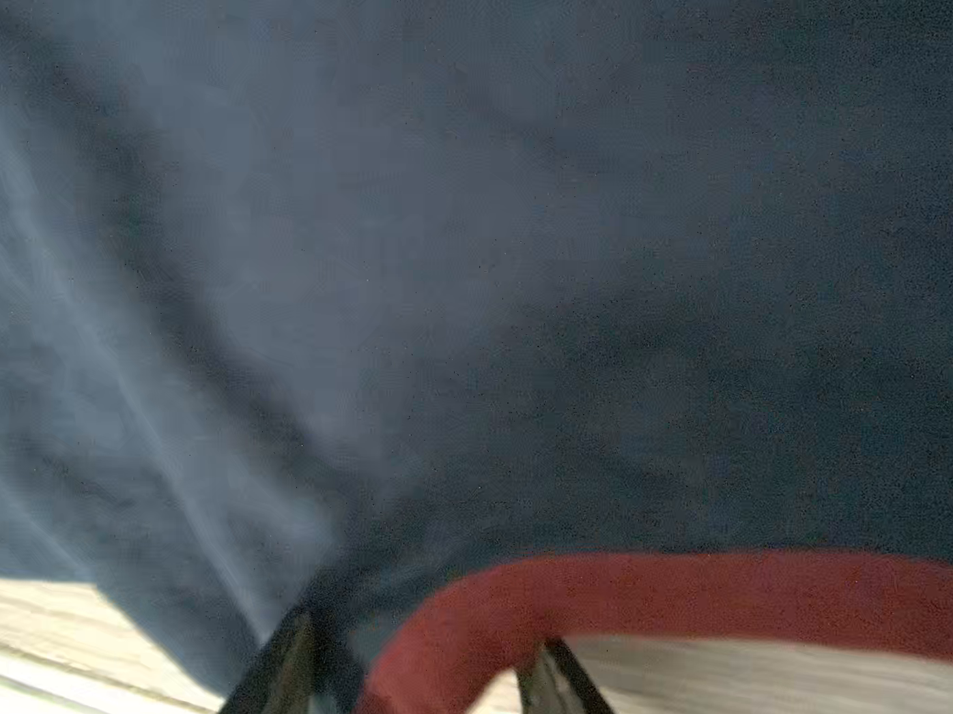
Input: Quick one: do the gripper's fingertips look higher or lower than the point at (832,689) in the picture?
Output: higher
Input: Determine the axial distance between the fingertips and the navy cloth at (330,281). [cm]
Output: 1.1 centimetres
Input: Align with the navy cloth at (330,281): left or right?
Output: left
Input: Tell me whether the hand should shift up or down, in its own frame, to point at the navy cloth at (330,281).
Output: up
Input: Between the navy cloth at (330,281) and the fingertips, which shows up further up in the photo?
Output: the navy cloth at (330,281)
